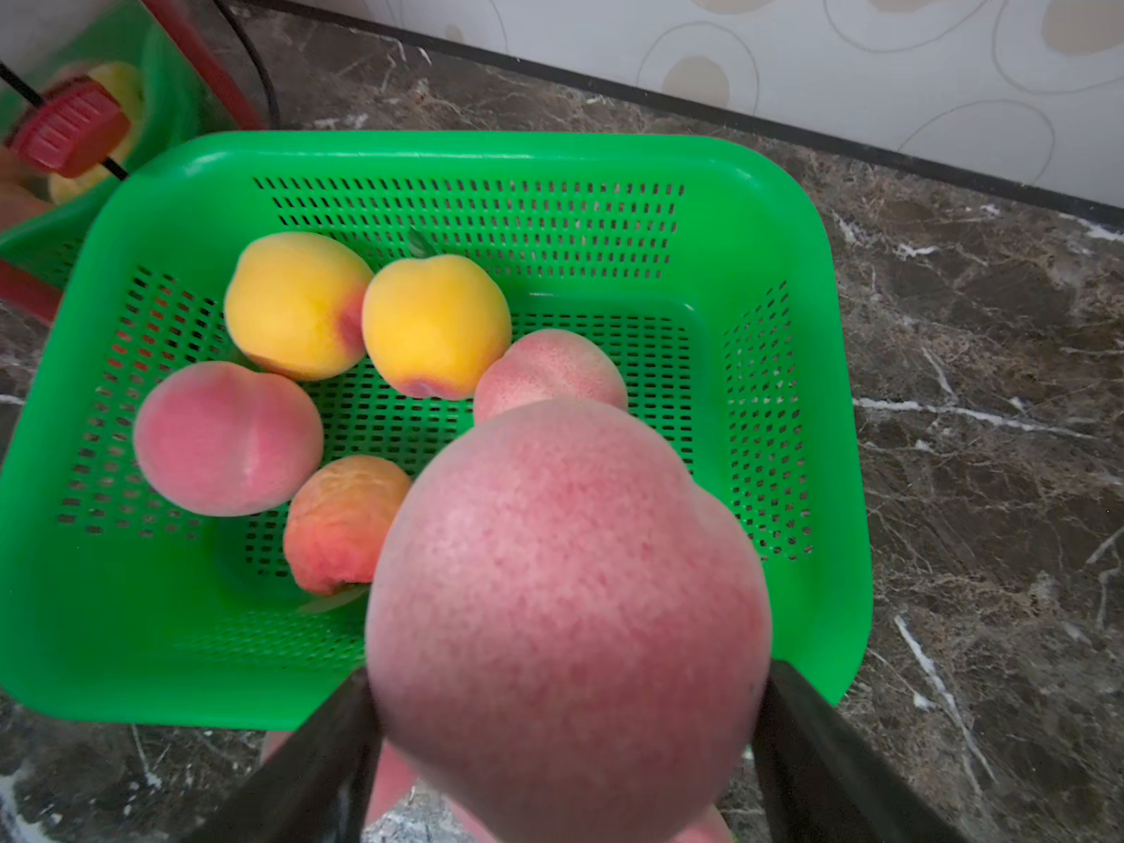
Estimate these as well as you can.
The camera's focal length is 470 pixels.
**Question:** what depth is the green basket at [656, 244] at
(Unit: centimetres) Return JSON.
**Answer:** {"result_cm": 29.5}

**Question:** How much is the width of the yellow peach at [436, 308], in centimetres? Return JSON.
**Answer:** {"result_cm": 7.9}

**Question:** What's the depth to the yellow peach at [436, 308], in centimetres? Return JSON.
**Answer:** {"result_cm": 24.9}

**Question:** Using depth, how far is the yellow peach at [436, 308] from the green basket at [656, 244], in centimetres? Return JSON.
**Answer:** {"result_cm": 14.0}

